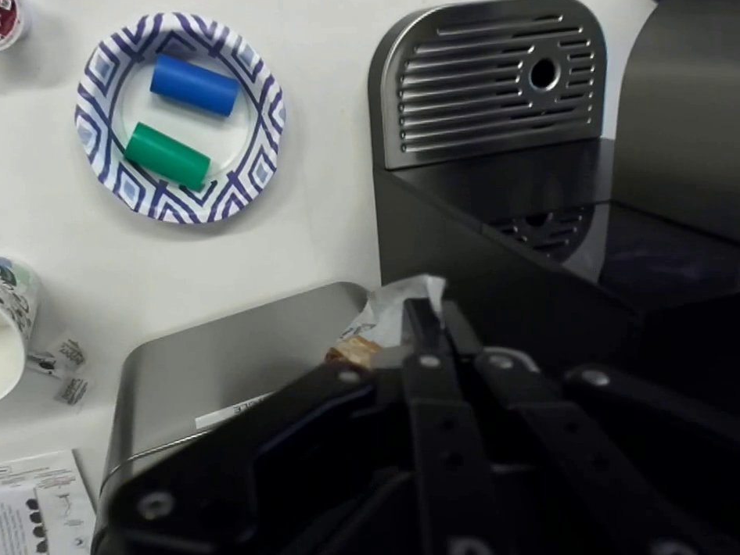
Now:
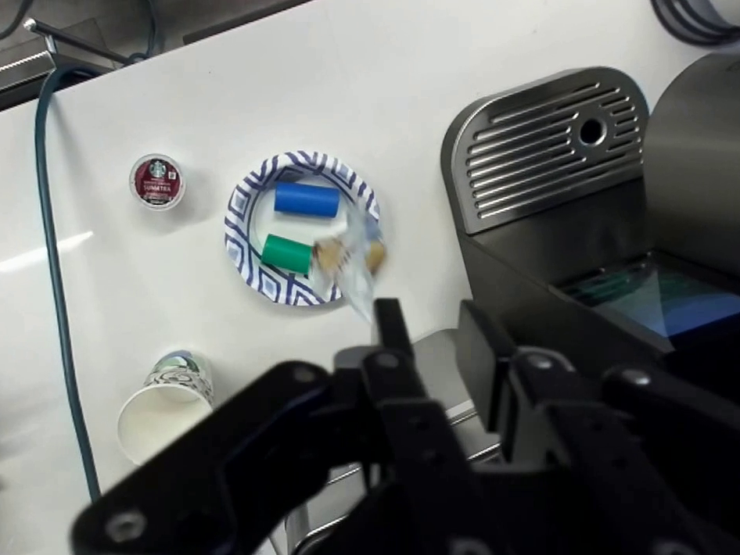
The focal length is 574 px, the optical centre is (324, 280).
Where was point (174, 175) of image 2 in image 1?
[8, 4]
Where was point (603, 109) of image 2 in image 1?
[561, 50]
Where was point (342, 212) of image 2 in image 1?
[238, 112]
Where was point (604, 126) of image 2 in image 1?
[558, 70]
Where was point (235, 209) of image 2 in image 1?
[95, 74]
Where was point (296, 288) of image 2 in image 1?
[165, 198]
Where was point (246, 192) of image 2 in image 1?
[112, 55]
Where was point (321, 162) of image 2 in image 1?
[220, 37]
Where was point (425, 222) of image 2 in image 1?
[339, 148]
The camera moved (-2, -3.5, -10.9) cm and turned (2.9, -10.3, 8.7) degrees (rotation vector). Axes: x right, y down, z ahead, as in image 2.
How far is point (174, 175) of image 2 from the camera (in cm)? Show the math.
Same point in image 1: (8, 4)
Lens distortion: small
Without the rotation = (8, 4) rotated by (-2.9, 10.3, -8.7) degrees = (105, 97)
Parallax in y = 97 − 175 = -78 px
Pixels from centre = 97 − 280 = -183 px
Depth = (focal length × move down − pixels from centre × move ahead) ÷ parallax = (574 × (-3.5) − (-183) × (-10.9)) ÷ (-78) = (-2009 − 1994.7) ÷ (-78) = -4003.7 ÷ (-78) = 51.3 cm
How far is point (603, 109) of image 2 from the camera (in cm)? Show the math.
Same point in image 1: (561, 50)
Lens distortion: small
Without the rotation = (561, 50) rotated by (-2.9, 10.3, -8.7) degrees = (646, 21)
Parallax in y = 21 − 109 = -88 px
Pixels from centre = 21 − 280 = -259 px
Depth = (focal length × move down − pixels from centre × move ahead) ÷ parallax = (574 × (-3.5) − (-259) × (-10.9)) ÷ (-88) = (-2009 − 2823.1) ÷ (-88) = -4832.1 ÷ (-88) = 54.9 cm
